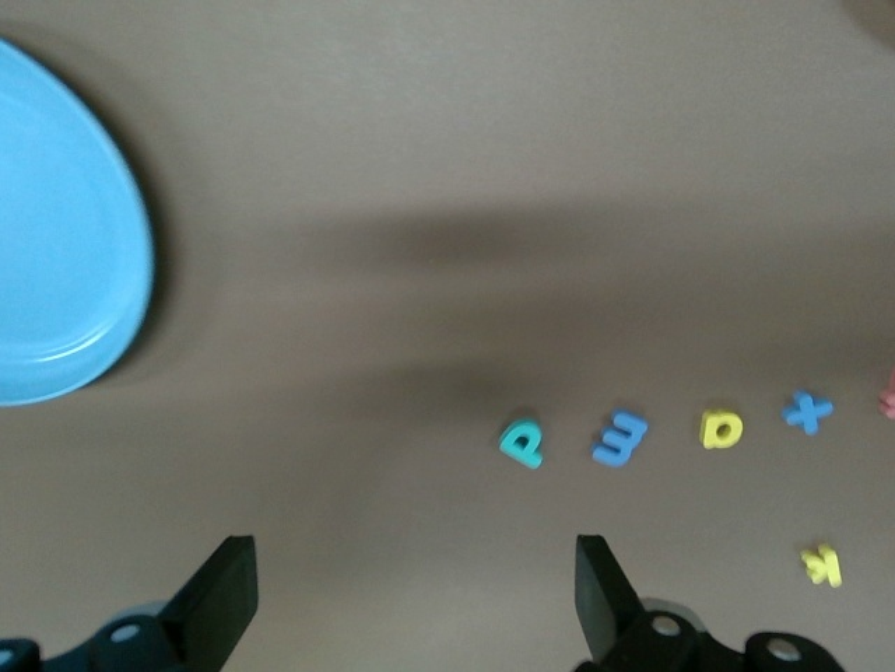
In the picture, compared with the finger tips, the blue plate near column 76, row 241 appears higher.
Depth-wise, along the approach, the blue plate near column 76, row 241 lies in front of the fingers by 13.8 cm.
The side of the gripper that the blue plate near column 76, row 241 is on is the left.
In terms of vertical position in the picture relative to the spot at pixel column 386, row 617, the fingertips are further up.
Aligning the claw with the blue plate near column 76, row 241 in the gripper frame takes 19.4 cm to the left and 10.5 cm up.
